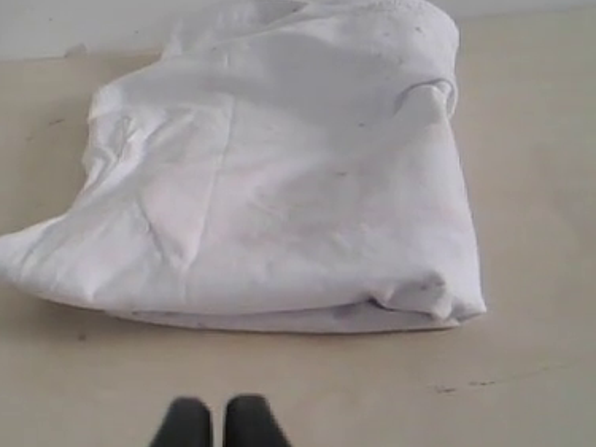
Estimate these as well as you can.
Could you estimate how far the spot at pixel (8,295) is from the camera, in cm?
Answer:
41.1 cm
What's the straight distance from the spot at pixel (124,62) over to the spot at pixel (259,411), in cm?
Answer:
59.8 cm
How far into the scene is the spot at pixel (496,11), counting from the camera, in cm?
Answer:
66.4 cm
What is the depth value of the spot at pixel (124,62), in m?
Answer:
0.664 m
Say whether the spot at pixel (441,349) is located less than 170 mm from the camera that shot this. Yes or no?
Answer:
no
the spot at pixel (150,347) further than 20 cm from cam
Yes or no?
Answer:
yes
